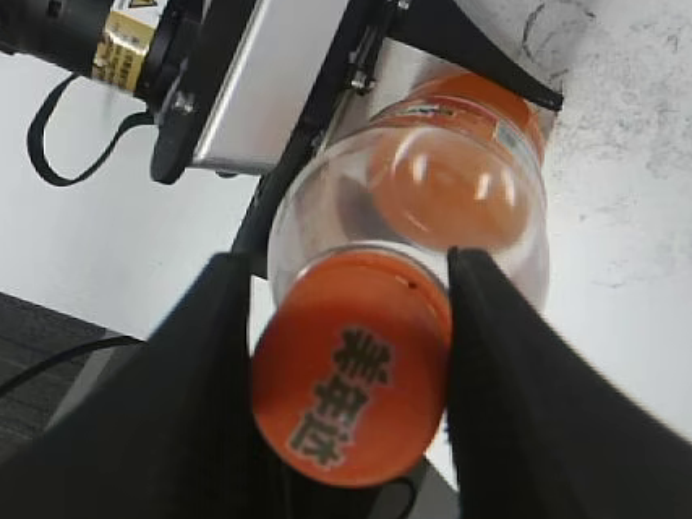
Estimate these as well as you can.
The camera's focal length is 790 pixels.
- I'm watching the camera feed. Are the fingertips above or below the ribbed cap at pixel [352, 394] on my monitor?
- above
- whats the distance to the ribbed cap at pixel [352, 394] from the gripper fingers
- 1.7 cm
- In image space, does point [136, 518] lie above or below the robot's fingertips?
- below
